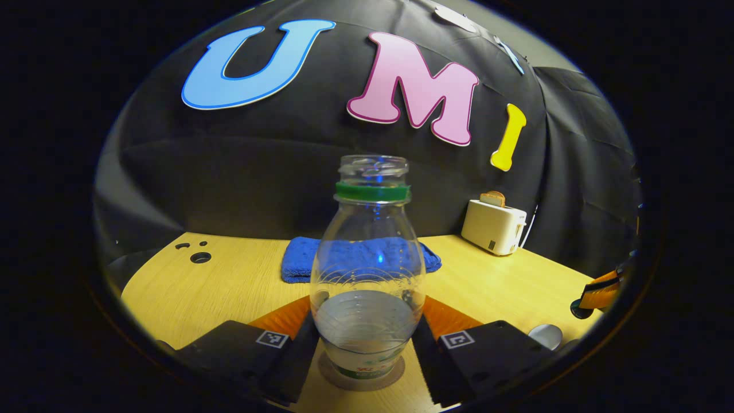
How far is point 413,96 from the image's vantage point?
0.358 meters

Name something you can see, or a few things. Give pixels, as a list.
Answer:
- round coaster (363, 385)
- water bottle (367, 269)

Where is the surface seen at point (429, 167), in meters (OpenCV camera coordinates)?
(0.171, -0.127, 0.460)

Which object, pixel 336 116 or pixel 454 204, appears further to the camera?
pixel 454 204

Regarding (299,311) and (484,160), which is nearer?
(299,311)

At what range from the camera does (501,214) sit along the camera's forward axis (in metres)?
0.462

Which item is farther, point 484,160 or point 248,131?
point 484,160

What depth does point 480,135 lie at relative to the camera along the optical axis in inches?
17.98

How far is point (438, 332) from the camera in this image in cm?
6.9

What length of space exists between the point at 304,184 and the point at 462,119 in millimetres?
481

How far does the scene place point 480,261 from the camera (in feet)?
1.486

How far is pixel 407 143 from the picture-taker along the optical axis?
41.2 cm

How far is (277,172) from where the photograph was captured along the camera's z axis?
0.352 meters

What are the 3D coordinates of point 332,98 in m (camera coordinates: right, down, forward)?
(-0.074, -0.266, 0.317)

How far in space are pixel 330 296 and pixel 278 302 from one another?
0.792 ft

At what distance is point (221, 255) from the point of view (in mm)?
313

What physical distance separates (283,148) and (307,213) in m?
0.179

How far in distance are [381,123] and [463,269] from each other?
0.465 metres
